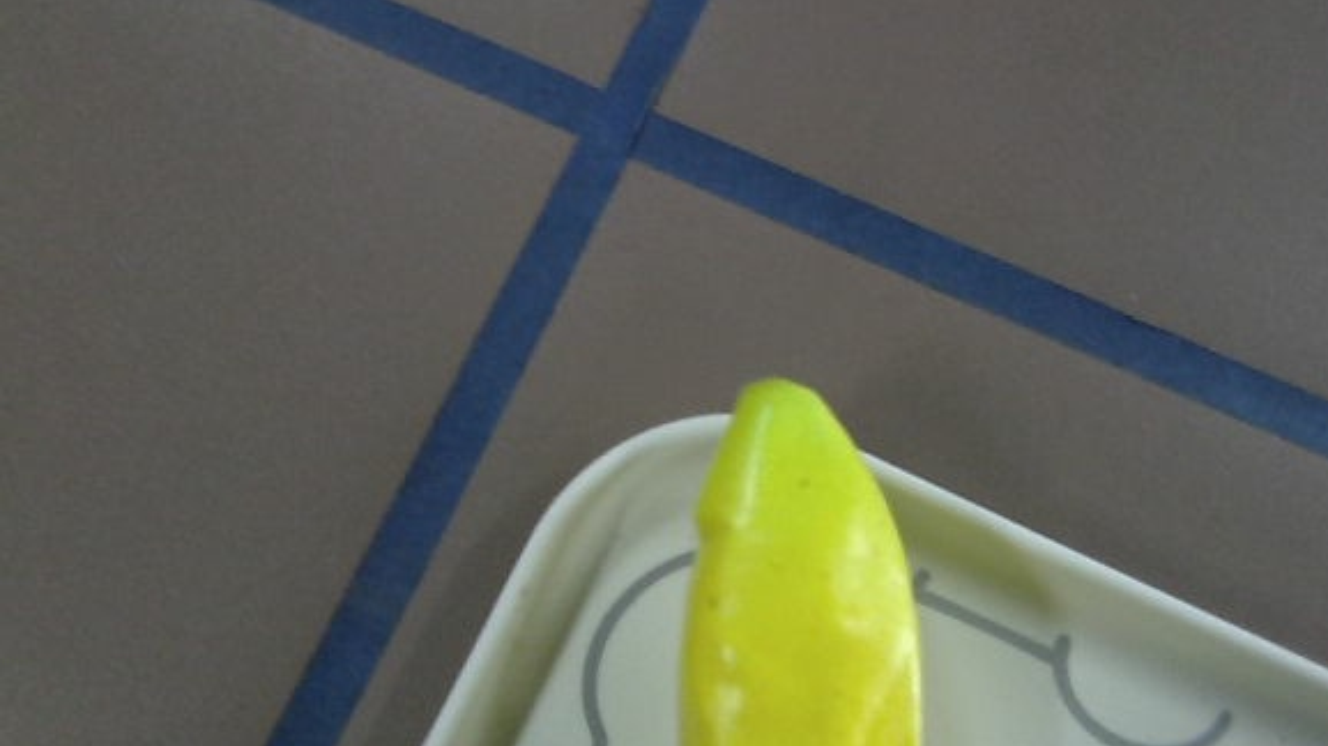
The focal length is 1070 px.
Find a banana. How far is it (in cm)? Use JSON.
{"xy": [799, 666], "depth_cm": 13.5}
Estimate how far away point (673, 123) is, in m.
0.191
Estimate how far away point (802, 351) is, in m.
0.184
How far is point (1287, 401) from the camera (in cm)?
18.6
